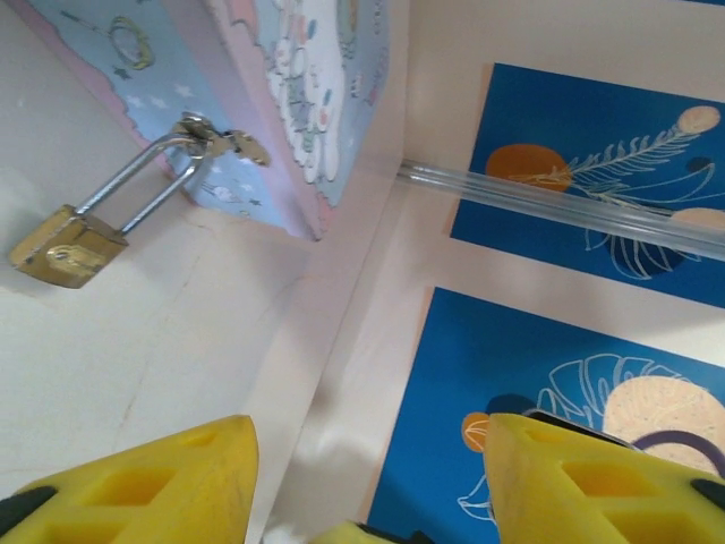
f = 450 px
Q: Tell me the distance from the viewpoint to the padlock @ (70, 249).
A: 6.0 in
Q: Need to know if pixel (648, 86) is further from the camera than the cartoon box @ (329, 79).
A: yep
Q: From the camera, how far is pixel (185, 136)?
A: 6.3 in
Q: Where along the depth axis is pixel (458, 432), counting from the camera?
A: 27.9 in
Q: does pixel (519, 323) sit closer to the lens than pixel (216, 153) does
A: nope
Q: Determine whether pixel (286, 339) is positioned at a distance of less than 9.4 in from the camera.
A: nope
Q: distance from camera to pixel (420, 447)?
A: 27.5 in
